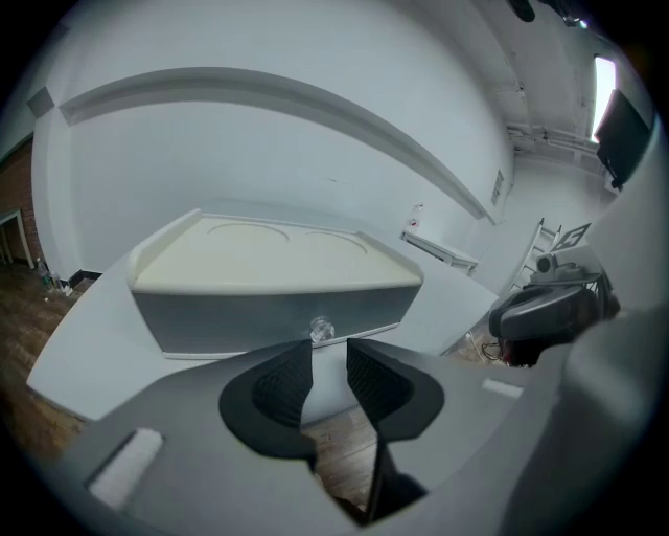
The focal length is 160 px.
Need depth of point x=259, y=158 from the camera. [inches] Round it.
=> About 31 inches.
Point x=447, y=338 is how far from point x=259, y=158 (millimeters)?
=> About 1135 millimeters, straight-line.
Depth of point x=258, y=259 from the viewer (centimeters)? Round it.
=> Looks like 11 centimeters.
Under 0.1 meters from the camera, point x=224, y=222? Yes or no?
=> No.
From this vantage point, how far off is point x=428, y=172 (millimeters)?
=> The depth is 1234 millimeters.
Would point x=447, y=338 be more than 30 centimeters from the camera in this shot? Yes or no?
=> No.
